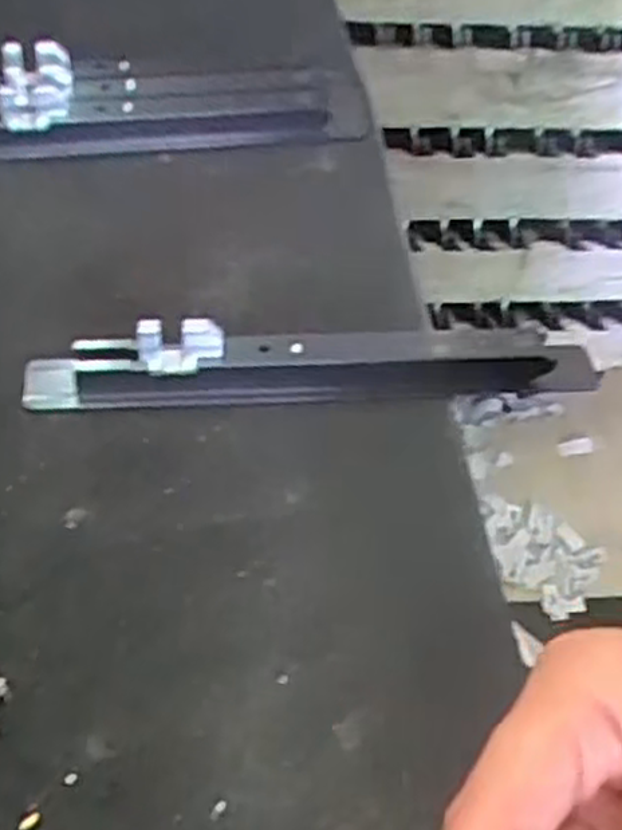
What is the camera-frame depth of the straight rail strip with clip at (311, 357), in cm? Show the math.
Edge pixels: (24, 368), (583, 350)
True size across the line of sight ≈ 20.1 cm
Apparent size = √((583 − 24)² + (368 − 350)²) = 559 px
Focal length ≈ 970 px
Distance from the camera = focal length × true size / apparent size = 970 × 20.1 / 559 = 34.9 cm
